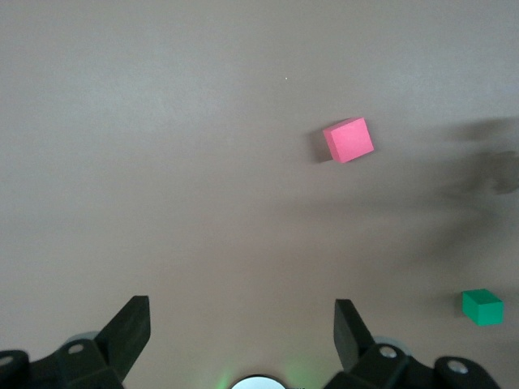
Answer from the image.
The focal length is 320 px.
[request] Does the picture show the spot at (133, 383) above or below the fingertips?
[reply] Below
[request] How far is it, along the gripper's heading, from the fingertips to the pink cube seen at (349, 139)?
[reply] 14.8 in
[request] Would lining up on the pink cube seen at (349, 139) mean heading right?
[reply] Yes
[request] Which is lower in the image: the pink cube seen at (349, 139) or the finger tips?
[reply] The finger tips
